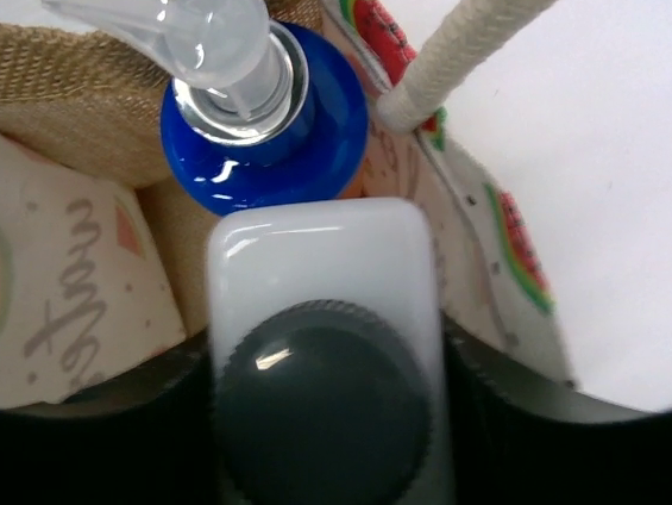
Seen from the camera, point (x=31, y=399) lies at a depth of 153 mm.
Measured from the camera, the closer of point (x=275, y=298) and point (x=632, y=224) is point (x=275, y=298).
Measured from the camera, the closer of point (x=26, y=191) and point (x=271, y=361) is point (x=271, y=361).
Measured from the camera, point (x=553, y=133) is 254 mm away.
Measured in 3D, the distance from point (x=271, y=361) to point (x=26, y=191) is 127 mm.
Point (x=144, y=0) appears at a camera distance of 78 mm.
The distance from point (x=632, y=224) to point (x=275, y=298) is 235 mm.
